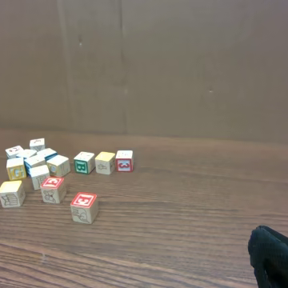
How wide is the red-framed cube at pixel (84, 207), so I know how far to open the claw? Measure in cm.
3.8 cm
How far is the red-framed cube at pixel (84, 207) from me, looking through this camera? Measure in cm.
36.1 cm
